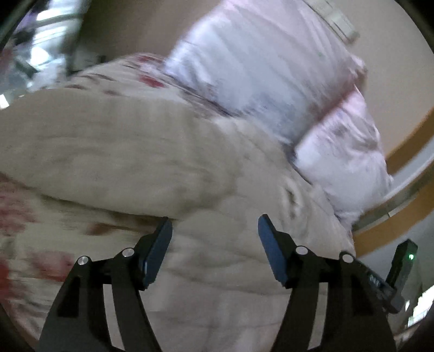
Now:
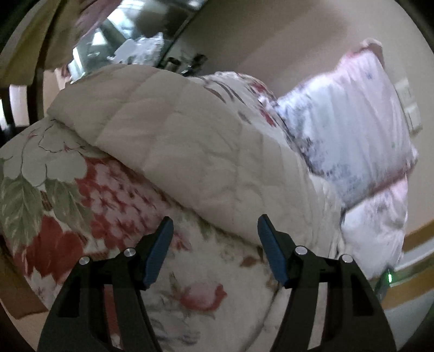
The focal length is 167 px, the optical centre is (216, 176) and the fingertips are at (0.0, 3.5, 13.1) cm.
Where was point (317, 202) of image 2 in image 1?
[229, 146]
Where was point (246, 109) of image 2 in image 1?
[117, 84]
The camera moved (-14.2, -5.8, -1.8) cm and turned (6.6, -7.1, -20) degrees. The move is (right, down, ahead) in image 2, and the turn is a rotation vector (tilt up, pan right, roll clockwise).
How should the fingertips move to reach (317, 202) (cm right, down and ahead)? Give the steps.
Match in image 1: (229, 146)
Lens distortion: too large to triangulate
Depth by eye ≈ 27.5 cm
Right of the camera ≈ 19.4 cm
Down from the camera ≈ 5.0 cm
From the fingertips = (right, down, depth) − fingertips = (19.4, 5.0, 27.5) − (0.0, 3.5, 13.1) = (19.4, 1.5, 14.4) cm
Would closing now pinch that exact spot? no
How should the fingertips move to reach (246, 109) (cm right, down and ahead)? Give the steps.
Match in image 1: (117, 84)
Lens distortion: too large to triangulate
Depth by eye ≈ 25.5 cm
Right of the camera ≈ 5.0 cm
Down from the camera ≈ -10.9 cm
From the fingertips = (right, down, depth) − fingertips = (5.0, -10.9, 25.5) − (0.0, 3.5, 13.1) = (5.0, -14.4, 12.4) cm
Would closing now pinch that exact spot? no
